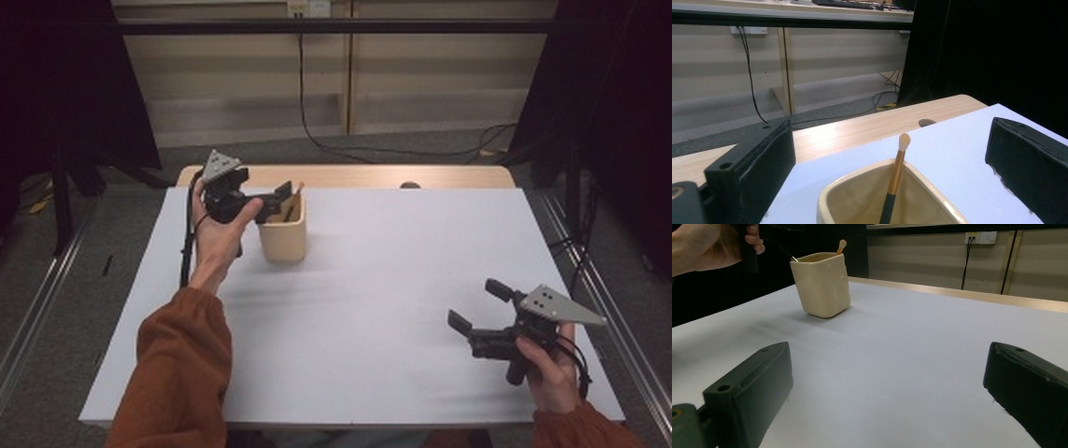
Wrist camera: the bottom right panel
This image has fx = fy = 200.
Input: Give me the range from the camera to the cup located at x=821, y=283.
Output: ~360 millimetres
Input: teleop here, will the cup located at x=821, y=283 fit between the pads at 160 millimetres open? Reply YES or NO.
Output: YES
